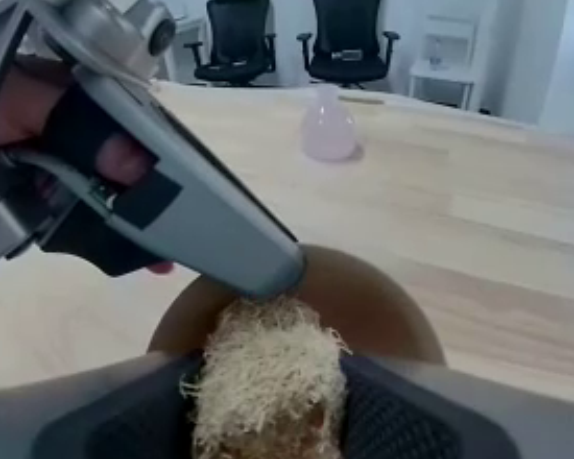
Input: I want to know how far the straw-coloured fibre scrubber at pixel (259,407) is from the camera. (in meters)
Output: 0.076 m
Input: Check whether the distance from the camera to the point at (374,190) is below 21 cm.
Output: No
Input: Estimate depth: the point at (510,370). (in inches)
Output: 7.6 in
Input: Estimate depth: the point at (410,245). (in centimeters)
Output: 29.2 cm
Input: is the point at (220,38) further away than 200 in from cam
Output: No
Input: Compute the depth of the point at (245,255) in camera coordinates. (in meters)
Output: 0.105 m
